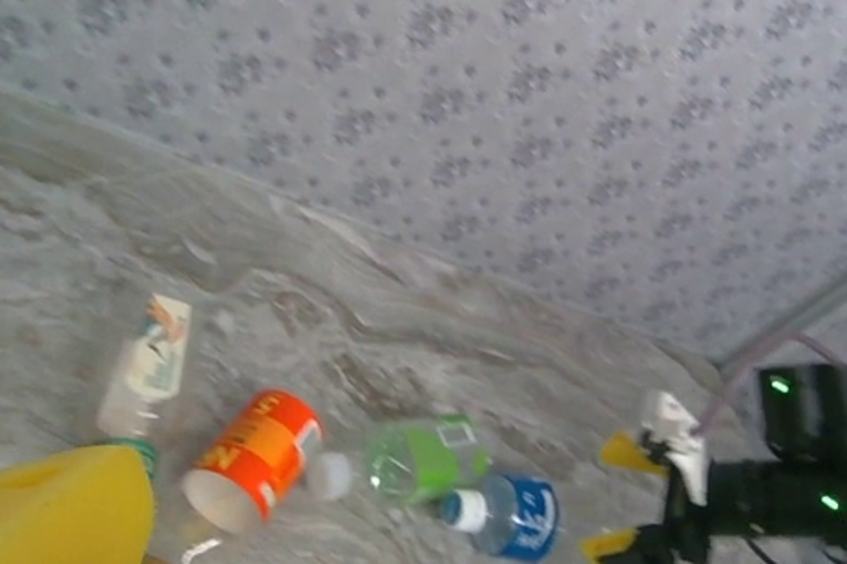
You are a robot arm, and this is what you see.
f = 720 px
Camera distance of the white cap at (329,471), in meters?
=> 0.496 meters
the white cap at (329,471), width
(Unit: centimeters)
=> 3.4 centimeters
